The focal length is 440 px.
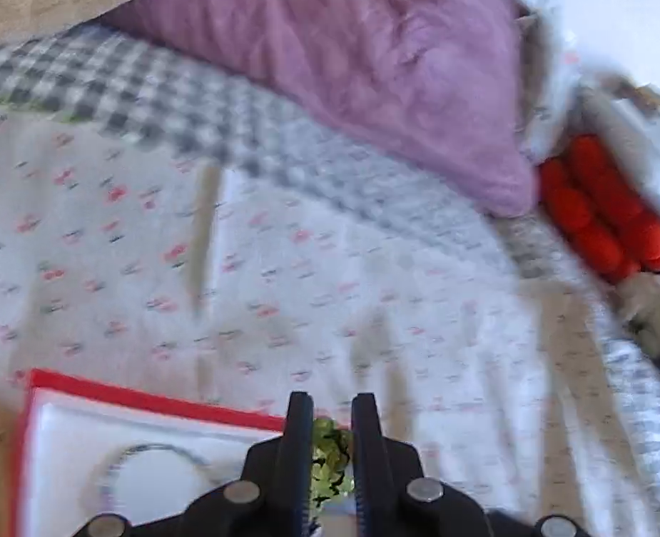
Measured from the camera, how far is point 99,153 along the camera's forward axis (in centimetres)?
28.2

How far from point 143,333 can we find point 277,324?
0.105m

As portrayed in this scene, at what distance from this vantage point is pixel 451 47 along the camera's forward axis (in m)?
0.641

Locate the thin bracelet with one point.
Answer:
(149, 462)

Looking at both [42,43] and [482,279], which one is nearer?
[42,43]

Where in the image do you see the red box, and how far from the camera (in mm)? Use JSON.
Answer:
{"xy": [24, 462], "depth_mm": 134}

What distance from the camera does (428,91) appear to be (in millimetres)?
624

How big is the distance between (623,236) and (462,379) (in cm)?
69.6

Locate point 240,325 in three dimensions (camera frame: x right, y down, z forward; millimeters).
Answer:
(-63, 40, 306)

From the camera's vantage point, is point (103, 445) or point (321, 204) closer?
point (103, 445)

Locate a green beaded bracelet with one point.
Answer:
(329, 467)

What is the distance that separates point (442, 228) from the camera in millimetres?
534

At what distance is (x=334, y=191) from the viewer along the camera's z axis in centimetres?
43.2

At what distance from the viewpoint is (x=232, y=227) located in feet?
1.077

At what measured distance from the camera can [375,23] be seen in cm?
56.6

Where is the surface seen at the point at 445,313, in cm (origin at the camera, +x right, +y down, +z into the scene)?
(11.9, 4.5, 44.2)

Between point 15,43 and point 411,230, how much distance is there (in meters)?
0.464

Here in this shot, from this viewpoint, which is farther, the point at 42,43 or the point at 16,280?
the point at 42,43

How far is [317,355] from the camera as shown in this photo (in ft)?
1.059

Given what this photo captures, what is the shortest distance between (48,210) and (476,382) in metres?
0.398
